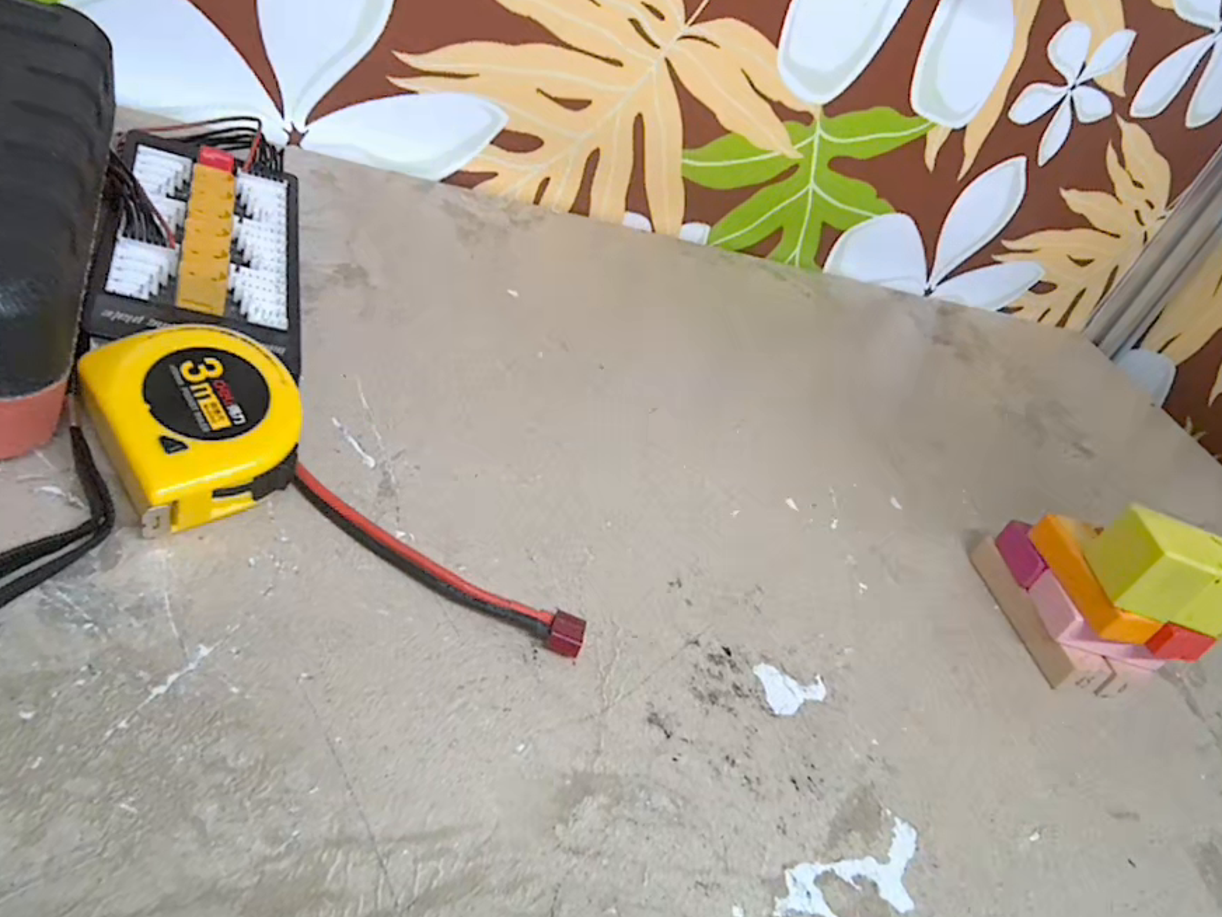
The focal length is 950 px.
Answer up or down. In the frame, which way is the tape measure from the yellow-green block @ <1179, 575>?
Up.
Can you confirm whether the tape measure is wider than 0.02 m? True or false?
True.
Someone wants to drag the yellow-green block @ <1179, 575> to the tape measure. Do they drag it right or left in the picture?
Left.
